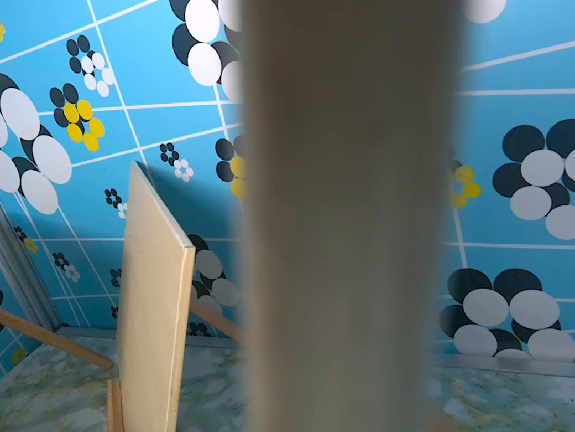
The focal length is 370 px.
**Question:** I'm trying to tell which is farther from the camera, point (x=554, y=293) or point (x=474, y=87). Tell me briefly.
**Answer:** Point (x=554, y=293), it's more distant.

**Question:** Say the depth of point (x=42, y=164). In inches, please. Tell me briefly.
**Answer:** The camera is 27.8 in from point (x=42, y=164).

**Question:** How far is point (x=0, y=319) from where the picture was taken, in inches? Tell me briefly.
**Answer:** I'd say 23.4 in.

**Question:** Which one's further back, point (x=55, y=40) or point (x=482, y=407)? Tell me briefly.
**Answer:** Looks like point (x=55, y=40).

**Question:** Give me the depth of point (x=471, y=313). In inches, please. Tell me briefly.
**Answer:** Around 19.8 in.

